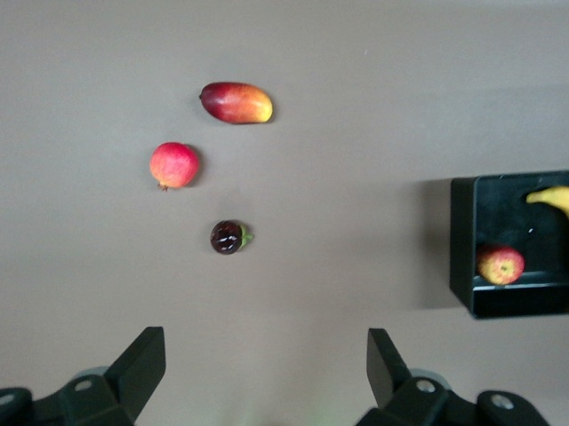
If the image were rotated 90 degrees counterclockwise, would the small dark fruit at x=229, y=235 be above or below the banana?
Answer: below
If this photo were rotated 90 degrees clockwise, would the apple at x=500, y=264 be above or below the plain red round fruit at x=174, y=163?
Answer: below
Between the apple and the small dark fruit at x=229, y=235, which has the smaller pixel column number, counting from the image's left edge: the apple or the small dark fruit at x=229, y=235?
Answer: the small dark fruit
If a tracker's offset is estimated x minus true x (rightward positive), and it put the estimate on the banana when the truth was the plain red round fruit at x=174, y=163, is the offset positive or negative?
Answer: positive
